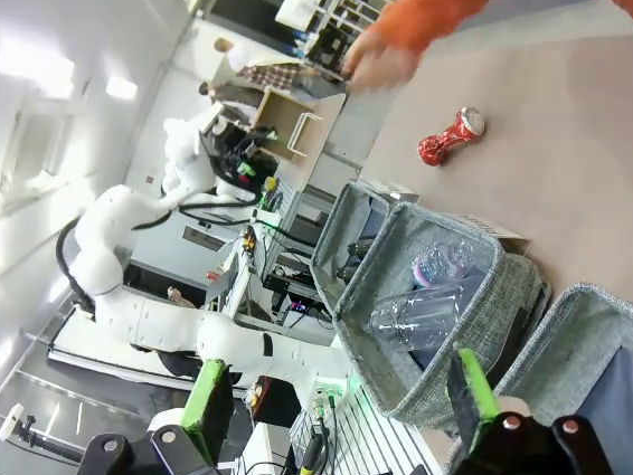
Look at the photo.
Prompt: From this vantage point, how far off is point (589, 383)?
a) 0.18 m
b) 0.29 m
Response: b) 0.29 m

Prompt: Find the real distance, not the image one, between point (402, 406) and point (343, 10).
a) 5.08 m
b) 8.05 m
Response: a) 5.08 m

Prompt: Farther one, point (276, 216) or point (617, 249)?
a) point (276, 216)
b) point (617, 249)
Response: a) point (276, 216)

